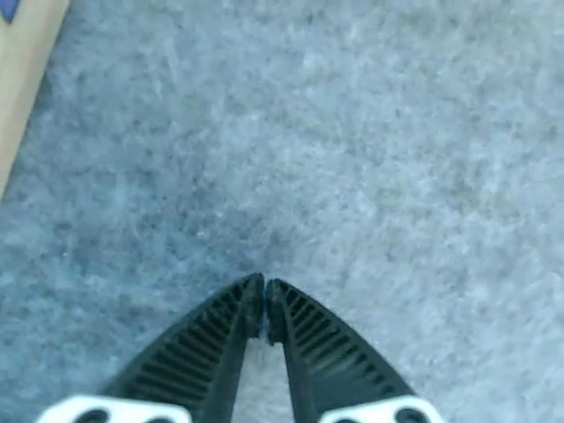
distance camera to the point at (335, 148):
13.9 centimetres
farther of the point at (487, 33) and the point at (86, 307):
the point at (487, 33)
camera range to the point at (298, 253):
13.4 centimetres
real distance the point at (298, 253) to the point at (335, 148):
3.9 centimetres
distance from camera to the point at (305, 135):
13.8 centimetres
3D dist the point at (151, 68) to the point at (487, 33):
12.4 centimetres
the point at (151, 68) distance from lens:
13.6 centimetres
the point at (14, 389) camera distance:
12.1 centimetres
